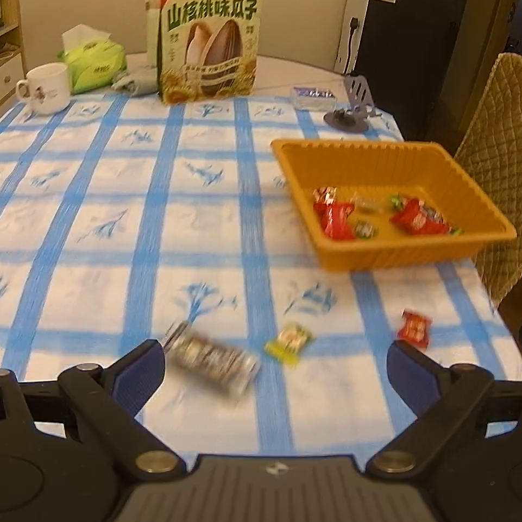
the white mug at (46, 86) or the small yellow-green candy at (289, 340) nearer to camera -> The small yellow-green candy.
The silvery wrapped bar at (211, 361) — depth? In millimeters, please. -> 331 mm.
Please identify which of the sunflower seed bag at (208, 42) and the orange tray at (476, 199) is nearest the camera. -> The orange tray.
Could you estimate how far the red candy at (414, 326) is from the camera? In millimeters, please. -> 394 mm.
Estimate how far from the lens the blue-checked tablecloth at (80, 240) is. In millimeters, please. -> 443 mm.
